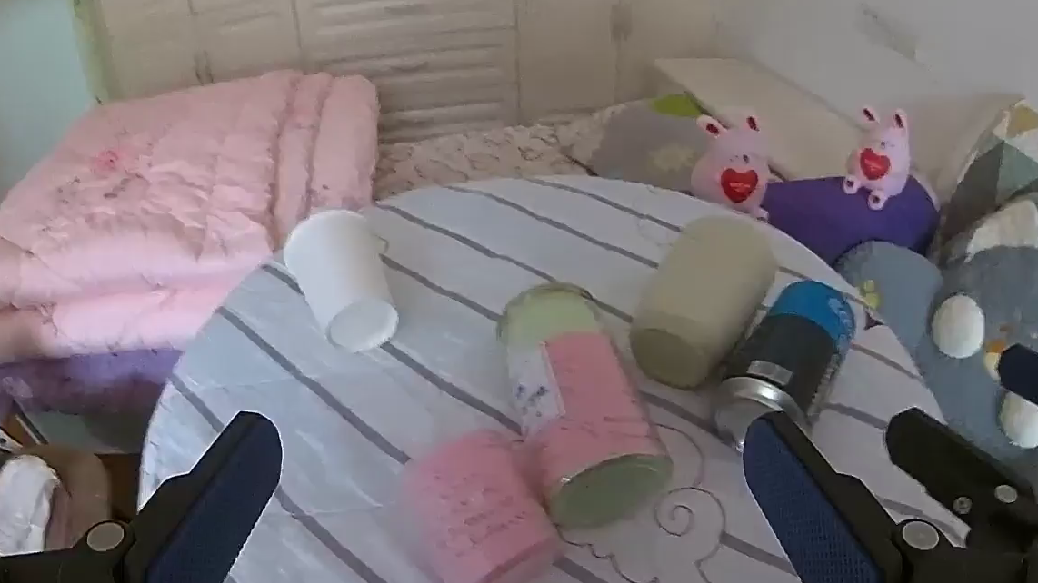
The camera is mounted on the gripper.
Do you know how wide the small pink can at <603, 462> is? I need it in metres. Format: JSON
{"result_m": 0.061}
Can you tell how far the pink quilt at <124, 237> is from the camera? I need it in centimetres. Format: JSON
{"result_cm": 77.7}
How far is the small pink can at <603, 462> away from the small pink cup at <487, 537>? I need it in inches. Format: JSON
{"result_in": 2.5}
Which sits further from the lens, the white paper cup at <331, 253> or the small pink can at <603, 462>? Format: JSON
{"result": "white paper cup"}
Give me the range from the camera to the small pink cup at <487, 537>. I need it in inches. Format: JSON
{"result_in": 8.5}
